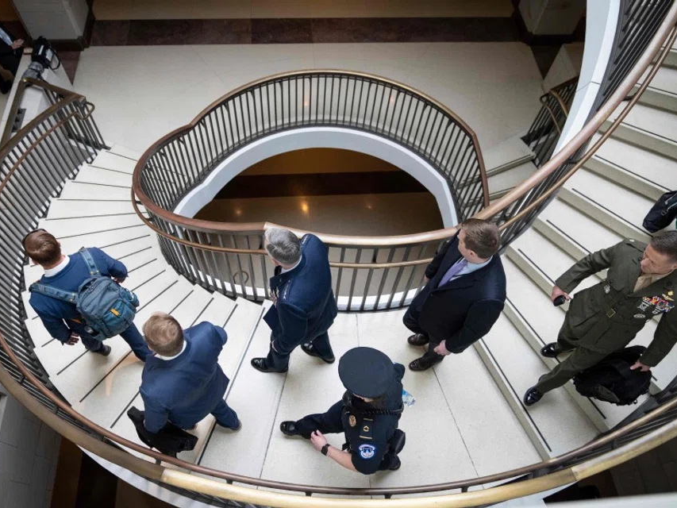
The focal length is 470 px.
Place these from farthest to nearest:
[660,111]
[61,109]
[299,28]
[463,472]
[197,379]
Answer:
1. [299,28]
2. [61,109]
3. [660,111]
4. [463,472]
5. [197,379]

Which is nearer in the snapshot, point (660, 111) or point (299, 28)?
point (660, 111)

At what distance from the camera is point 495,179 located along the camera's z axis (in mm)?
7674

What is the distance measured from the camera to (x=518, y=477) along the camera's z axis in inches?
136

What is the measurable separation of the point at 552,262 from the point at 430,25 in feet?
26.2

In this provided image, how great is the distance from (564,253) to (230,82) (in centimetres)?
721

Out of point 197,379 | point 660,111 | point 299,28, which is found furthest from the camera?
point 299,28

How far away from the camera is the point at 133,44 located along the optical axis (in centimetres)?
973

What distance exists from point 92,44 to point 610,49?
30.8 ft

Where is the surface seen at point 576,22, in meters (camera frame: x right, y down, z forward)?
(5.06, -4.92, 10.15)

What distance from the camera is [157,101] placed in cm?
890

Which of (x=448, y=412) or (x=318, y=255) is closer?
(x=318, y=255)

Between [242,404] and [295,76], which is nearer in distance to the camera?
[242,404]

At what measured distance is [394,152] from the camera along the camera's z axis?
8383 millimetres

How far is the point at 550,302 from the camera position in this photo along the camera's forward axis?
14.1ft

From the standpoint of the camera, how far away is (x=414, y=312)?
152 inches

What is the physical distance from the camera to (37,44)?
7.41 metres

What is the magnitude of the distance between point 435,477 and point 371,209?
7.87m

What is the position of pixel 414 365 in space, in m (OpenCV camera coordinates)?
(0.64, 0.94, 4.00)

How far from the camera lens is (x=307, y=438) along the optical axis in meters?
3.60

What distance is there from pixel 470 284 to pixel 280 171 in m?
8.92

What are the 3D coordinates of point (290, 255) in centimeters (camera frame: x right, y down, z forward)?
(-30, 1, 296)

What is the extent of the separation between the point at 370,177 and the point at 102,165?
243 inches
